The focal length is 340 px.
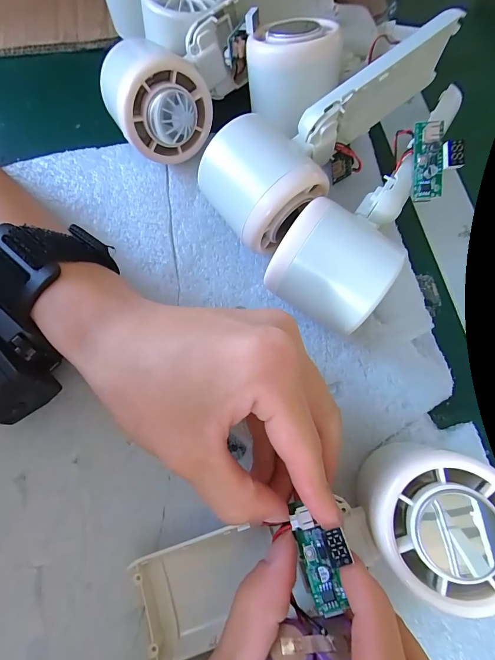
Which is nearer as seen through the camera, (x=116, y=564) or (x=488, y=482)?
(x=488, y=482)

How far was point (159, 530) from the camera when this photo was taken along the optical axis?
0.172 meters

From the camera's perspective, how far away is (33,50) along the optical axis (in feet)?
0.863

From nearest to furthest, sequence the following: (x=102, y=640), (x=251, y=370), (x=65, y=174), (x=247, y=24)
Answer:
1. (x=251, y=370)
2. (x=102, y=640)
3. (x=247, y=24)
4. (x=65, y=174)

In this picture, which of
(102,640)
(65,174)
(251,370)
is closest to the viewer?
(251,370)

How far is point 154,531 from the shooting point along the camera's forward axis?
6.75 inches

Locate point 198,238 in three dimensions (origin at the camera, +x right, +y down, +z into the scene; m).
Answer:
(-0.031, -0.058, 0.214)

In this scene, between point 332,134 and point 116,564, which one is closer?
point 116,564

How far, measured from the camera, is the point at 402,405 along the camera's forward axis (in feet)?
0.617

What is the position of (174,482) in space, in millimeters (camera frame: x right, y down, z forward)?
(-39, 81, 178)

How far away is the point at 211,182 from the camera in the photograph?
0.195 meters

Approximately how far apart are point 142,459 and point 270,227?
0.141 metres

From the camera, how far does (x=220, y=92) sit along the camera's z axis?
225 mm

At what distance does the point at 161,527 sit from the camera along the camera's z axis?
6.78 inches

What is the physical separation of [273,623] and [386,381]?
0.126 metres

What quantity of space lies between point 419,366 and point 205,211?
0.538ft

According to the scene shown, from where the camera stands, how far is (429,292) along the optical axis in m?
0.220

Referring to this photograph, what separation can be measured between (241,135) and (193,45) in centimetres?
7.2

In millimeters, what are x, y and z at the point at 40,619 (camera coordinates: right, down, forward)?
(-97, 136, 158)

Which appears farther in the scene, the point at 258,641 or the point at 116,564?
the point at 116,564

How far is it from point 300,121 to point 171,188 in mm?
91

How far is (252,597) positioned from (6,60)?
15.36 inches

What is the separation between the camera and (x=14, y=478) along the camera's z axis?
174mm
